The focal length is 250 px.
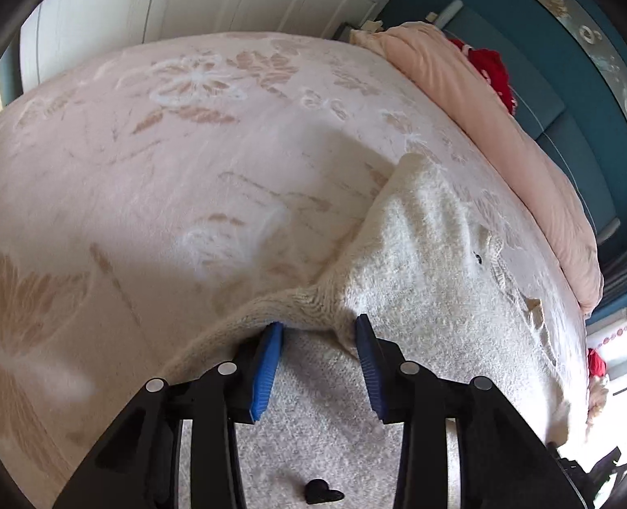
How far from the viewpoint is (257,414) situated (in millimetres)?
65

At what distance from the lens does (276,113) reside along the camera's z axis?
19.3cm

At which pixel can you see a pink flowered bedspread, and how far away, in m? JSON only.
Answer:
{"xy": [163, 162], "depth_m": 0.125}

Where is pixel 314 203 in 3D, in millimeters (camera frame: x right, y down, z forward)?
(1, -34, 166)

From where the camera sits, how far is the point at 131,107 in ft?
0.419

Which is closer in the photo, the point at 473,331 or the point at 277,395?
the point at 277,395

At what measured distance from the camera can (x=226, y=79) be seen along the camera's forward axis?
18.9cm

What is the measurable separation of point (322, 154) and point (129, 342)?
186 mm

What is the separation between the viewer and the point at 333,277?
0.126 meters

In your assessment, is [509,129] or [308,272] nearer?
[308,272]

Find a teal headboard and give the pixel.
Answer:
(562, 93)

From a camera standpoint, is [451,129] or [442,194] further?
[451,129]

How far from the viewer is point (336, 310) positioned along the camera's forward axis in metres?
0.115

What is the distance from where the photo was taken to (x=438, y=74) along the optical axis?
1.743ft

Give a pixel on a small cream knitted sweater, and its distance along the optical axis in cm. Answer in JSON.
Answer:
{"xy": [423, 251], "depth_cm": 17.1}

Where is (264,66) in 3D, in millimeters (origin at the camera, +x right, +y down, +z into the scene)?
(-58, -222, 230)

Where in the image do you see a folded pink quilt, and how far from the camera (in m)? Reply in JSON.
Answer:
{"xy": [500, 126], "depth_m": 0.532}

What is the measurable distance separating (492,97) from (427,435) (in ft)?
3.094

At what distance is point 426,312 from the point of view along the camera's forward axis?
6.12 inches

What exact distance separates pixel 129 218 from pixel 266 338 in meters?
0.092

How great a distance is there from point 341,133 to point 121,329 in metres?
0.235
